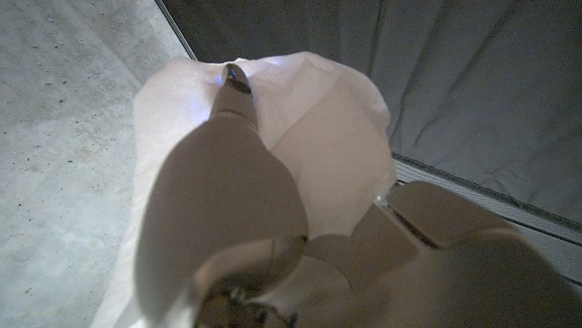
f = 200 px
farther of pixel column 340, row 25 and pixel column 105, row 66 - Pixel column 105, row 66
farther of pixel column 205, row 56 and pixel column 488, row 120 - Pixel column 205, row 56
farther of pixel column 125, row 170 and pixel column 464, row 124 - Pixel column 125, row 170
